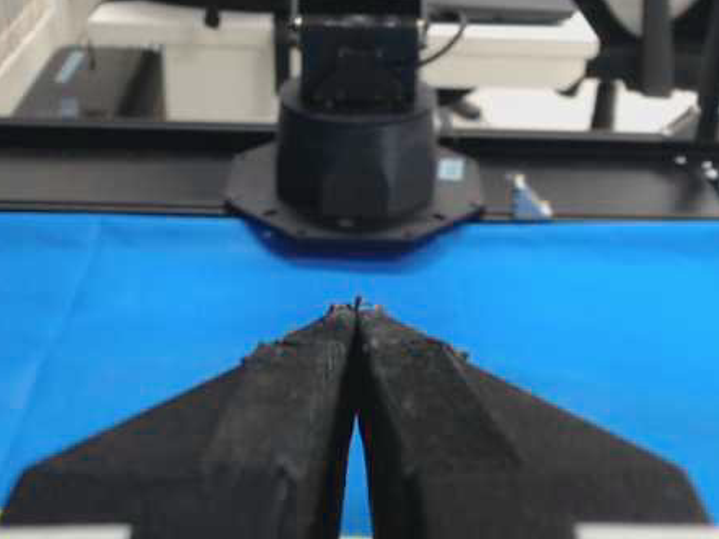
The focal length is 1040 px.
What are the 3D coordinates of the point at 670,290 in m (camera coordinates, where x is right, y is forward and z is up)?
(0.213, 0.715, -0.015)

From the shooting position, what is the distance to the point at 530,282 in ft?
2.371

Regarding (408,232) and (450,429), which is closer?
(450,429)

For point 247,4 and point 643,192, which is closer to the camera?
point 643,192

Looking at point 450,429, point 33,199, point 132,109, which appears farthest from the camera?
point 132,109

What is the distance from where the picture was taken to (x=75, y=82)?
1261 mm

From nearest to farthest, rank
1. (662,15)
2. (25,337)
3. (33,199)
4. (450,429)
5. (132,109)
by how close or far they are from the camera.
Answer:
(450,429), (25,337), (33,199), (132,109), (662,15)

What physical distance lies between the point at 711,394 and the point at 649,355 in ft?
0.155

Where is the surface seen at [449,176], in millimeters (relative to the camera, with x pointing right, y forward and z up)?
(70, 819, 73)

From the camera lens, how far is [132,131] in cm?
89.2

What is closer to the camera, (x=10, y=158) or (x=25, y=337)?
(x=25, y=337)

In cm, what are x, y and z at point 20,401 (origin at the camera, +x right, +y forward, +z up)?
(-20.2, 60.9, -7.8)

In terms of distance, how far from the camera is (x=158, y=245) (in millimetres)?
769

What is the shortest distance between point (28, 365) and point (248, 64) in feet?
2.648

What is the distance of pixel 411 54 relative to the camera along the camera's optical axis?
0.712 metres

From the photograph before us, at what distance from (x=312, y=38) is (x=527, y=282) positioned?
223mm

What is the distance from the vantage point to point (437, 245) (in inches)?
30.20

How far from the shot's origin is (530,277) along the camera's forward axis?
72.9 cm

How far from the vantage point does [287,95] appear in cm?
75.3

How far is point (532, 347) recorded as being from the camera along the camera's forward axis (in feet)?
2.165

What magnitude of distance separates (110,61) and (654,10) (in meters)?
0.857

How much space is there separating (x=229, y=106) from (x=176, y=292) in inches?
28.47
